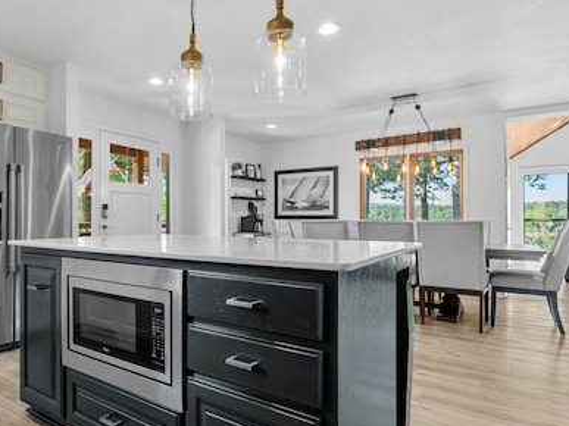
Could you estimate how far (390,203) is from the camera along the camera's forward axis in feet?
22.7

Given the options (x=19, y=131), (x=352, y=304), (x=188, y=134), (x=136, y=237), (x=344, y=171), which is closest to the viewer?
(x=352, y=304)

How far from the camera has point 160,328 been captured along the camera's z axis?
148 cm

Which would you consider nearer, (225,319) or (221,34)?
(225,319)

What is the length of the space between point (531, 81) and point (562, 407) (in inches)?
134

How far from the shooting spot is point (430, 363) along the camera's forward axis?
3.07 metres

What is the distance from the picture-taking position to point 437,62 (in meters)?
4.16

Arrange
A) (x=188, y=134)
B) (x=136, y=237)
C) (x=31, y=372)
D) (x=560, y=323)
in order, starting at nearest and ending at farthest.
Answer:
(x=31, y=372) → (x=136, y=237) → (x=560, y=323) → (x=188, y=134)

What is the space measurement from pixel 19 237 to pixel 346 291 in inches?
112

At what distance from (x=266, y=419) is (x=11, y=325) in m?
2.69

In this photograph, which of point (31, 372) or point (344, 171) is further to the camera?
point (344, 171)

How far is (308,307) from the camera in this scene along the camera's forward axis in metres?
1.16

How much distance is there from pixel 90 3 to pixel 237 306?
2.49 m

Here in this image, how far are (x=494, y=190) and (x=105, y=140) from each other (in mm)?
5003

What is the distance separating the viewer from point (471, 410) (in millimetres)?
2331

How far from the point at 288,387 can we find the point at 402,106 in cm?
491

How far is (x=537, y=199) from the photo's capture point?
8.79 metres

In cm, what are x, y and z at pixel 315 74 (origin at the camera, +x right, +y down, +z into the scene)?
(26, -133, 434)

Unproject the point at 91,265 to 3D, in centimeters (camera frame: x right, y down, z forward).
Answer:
(-81, 22, 170)

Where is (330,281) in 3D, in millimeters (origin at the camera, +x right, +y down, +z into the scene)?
(112, 181, 1143)

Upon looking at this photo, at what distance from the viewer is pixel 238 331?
4.21 feet

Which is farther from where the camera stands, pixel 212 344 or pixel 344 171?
pixel 344 171

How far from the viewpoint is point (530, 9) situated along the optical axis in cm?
324
